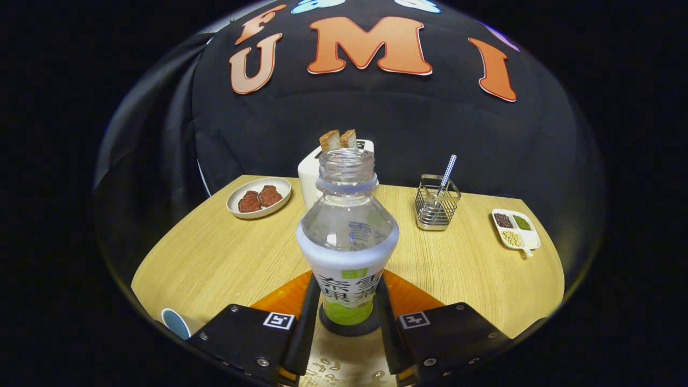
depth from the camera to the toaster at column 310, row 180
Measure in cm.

25.6 centimeters.

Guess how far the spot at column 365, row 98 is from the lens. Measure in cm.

39.1 centimeters.

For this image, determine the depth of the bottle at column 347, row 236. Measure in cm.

8.2 centimeters.

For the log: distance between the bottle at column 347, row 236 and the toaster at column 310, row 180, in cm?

19.1 centimeters.

